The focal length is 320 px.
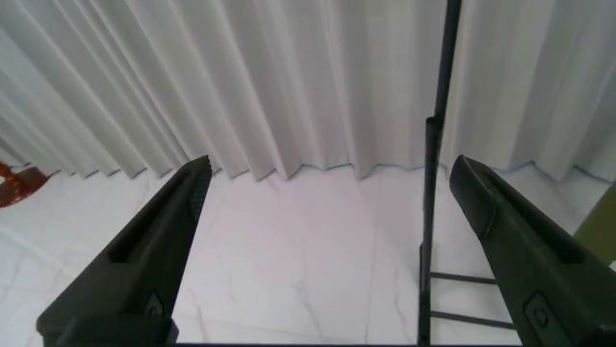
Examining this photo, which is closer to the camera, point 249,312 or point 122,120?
point 249,312

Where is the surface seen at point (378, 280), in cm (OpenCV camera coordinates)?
(27.2, 37.8, 113.7)

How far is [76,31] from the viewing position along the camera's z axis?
1.214m

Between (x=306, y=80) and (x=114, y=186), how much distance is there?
1365 mm

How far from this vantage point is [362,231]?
129.6cm

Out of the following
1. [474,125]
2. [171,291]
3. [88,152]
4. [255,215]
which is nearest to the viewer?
[171,291]

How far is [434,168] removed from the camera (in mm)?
645

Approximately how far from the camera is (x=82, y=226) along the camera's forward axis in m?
1.649

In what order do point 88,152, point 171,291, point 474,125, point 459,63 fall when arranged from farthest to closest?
point 88,152 > point 474,125 > point 459,63 > point 171,291

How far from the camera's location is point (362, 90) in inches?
49.28

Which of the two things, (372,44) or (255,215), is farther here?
(255,215)

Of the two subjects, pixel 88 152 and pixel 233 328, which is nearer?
pixel 233 328

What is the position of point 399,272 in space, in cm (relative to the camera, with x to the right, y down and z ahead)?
(35.2, 35.1, 114.2)

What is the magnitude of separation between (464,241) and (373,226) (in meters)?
0.345

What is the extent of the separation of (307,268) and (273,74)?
2.604 ft

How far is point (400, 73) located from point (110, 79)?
1249 mm

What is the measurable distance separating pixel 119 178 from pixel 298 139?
1.178 metres

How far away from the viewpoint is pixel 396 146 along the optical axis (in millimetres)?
1423

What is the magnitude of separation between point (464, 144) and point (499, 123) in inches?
5.70

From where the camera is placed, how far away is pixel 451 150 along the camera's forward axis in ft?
4.252

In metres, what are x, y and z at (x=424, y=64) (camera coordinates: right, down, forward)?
(0.439, -0.412, 1.122)

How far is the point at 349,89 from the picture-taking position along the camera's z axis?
1.225 meters

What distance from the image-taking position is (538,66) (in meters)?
1.000
